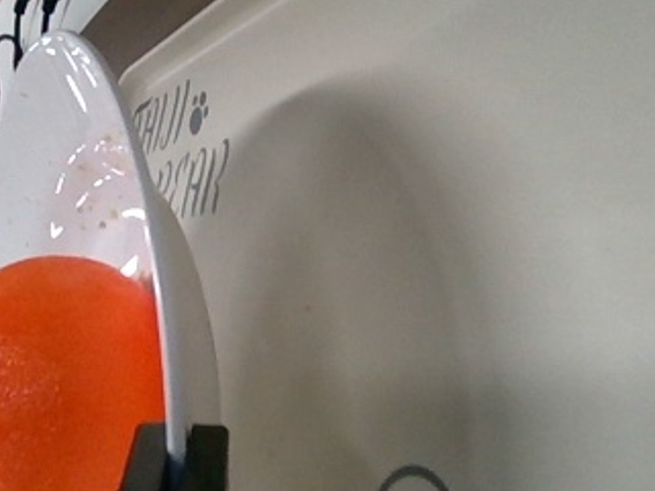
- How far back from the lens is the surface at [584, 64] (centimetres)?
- 16 cm
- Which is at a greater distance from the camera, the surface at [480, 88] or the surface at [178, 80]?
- the surface at [178, 80]
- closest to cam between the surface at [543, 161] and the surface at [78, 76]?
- the surface at [543, 161]
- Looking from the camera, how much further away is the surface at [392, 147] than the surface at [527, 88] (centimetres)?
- 4 cm
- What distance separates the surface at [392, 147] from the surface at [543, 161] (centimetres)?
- 5 cm
